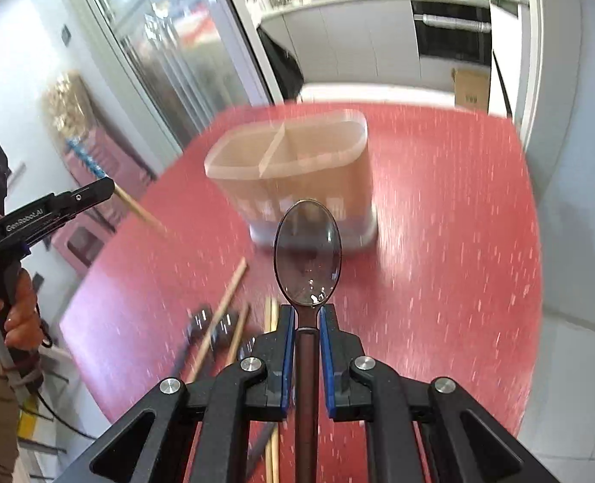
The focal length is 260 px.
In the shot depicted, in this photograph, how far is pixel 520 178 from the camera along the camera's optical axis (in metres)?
0.279

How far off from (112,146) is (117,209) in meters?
0.382

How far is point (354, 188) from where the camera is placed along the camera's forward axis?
0.755ft

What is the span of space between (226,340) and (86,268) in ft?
5.223

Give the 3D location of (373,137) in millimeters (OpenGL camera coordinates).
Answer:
(131, 182, -424)

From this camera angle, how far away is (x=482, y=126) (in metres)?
0.369

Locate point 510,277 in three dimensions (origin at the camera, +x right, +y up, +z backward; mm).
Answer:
(231, -38, -217)

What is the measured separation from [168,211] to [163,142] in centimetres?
90.3

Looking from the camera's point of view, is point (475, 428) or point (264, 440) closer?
point (475, 428)

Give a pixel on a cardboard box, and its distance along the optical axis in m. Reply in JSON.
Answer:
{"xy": [472, 90], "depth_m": 1.170}

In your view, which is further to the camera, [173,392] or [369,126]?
[369,126]

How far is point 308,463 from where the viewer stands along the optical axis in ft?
0.239

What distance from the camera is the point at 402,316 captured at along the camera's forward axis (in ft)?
0.785

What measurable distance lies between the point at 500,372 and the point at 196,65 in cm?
105.4

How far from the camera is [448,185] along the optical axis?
31.4cm

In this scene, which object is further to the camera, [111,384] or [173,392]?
[111,384]

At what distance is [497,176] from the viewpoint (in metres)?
0.295

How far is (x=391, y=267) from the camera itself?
0.275 meters
